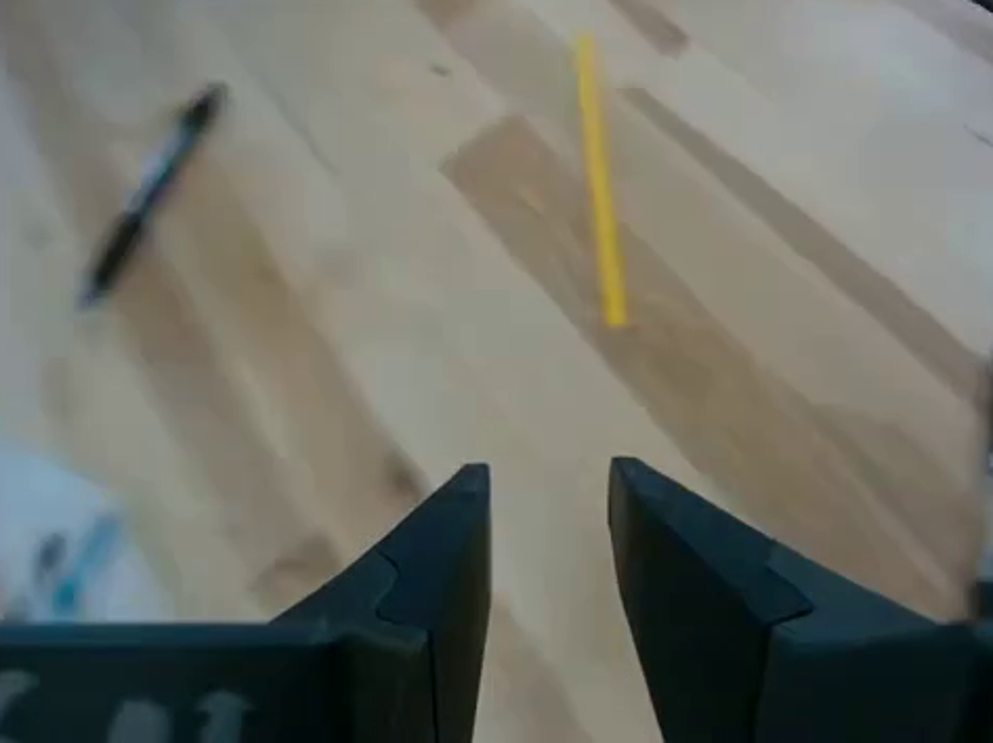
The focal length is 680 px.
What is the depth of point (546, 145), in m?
0.321
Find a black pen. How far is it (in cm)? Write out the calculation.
Position in the image: (129, 229)
Endpoints: (82, 307), (216, 84)
Size in pixels = √((216 - 82)² + (307 - 84)²) = 260 px
Real size ≈ 14.3 cm
Distance from the camera = focal length · real size / size in pixels = 680 · 14.3 / 260 = 37.4 cm
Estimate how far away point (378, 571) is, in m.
0.068
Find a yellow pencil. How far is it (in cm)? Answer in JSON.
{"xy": [590, 112], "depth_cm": 32.2}
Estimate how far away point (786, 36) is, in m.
0.316
